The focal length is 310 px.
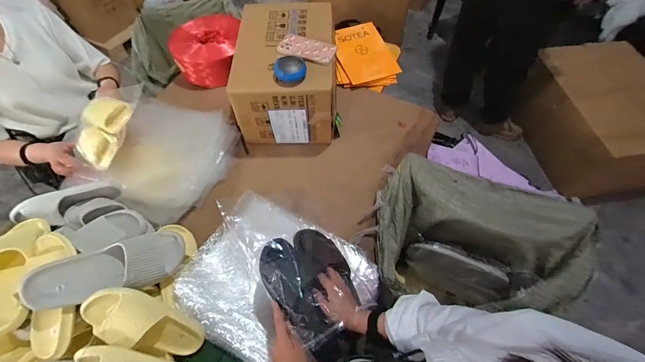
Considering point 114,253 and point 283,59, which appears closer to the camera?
point 114,253

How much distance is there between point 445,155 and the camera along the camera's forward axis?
1053mm

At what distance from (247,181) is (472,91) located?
1.34 m

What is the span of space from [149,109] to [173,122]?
0.299 feet

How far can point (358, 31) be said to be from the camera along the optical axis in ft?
3.87

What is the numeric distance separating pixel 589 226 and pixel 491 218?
264 mm

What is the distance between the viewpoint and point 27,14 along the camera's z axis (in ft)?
3.04

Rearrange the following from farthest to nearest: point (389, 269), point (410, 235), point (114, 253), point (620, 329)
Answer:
1. point (620, 329)
2. point (410, 235)
3. point (389, 269)
4. point (114, 253)

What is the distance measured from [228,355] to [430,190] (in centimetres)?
63.9

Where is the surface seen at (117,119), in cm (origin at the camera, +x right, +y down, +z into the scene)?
(-56.2, -17.0, 86.3)

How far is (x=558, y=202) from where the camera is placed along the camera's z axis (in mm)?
812

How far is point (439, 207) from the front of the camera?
835 millimetres

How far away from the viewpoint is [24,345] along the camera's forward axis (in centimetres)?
62.9

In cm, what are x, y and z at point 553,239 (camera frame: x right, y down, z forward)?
(58.6, 14.9, 79.7)

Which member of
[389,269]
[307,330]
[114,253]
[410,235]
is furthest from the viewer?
[410,235]

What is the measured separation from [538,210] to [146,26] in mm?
1619

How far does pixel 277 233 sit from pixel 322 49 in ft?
1.69

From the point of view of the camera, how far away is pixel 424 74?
1.89m

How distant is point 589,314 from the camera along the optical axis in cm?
126.0

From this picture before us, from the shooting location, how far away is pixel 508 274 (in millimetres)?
807

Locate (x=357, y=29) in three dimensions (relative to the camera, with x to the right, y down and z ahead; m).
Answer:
(0.132, -0.570, 1.184)

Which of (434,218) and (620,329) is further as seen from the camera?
(620,329)

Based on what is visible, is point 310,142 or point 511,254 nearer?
point 511,254
